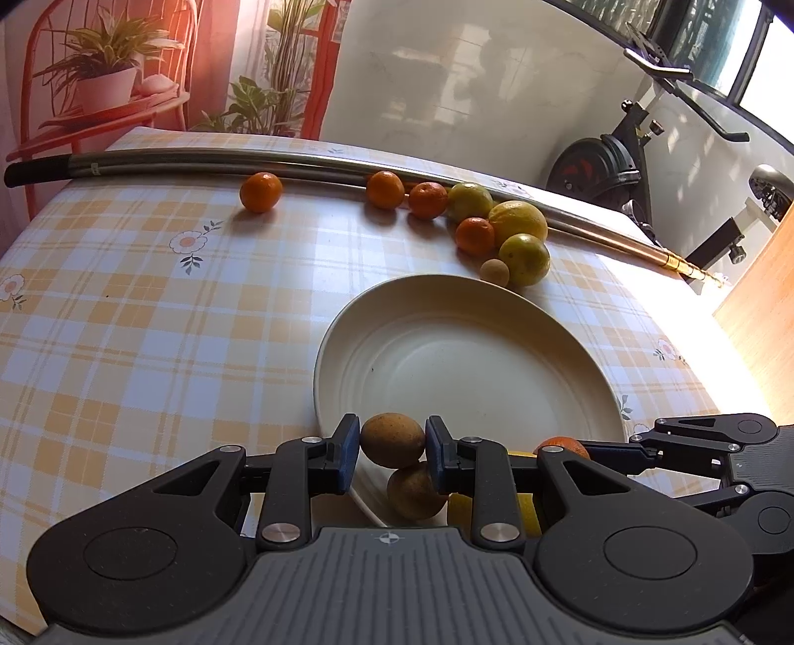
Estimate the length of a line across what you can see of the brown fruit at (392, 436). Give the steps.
True size ≈ 2.2 cm
Edge pixels: (392, 413), (392, 468)
Size in the image = 468 - 413 = 55 px
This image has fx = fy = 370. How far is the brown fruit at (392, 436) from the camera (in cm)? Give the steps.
Distance = focal length × true size / size in the image = 370 × 2.2 / 55 = 14.8 cm
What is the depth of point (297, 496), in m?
0.073
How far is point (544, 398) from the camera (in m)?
0.239
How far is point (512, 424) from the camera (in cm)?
21.9
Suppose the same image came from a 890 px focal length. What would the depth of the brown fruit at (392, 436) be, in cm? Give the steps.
Distance = focal length × true size / size in the image = 890 × 2.2 / 55 = 35.6 cm
